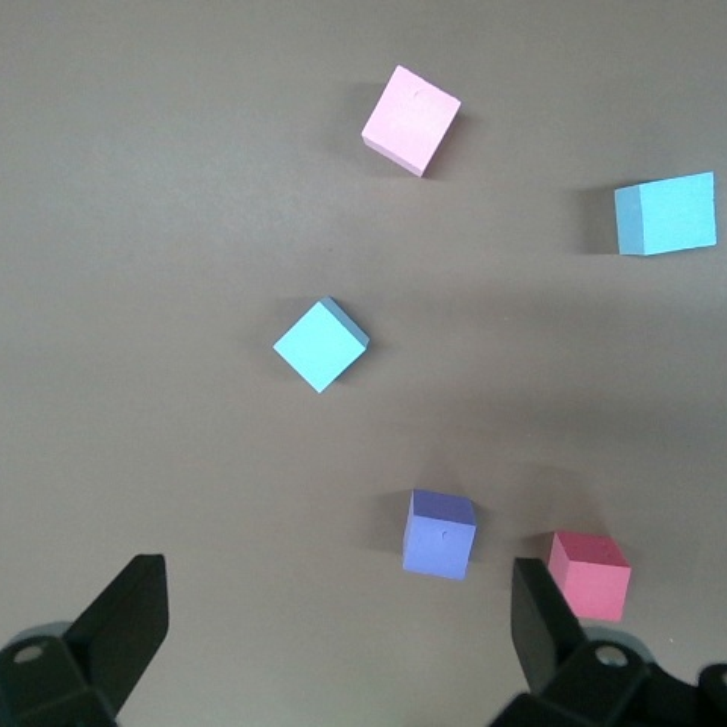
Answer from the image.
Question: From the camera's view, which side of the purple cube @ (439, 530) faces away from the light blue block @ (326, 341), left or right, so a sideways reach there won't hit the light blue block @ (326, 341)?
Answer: right

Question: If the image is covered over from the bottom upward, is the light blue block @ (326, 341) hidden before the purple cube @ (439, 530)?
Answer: no

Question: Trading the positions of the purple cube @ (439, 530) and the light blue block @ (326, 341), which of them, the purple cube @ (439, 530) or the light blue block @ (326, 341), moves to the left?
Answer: the purple cube

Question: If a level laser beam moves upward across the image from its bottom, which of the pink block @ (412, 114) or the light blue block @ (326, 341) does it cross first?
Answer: the light blue block

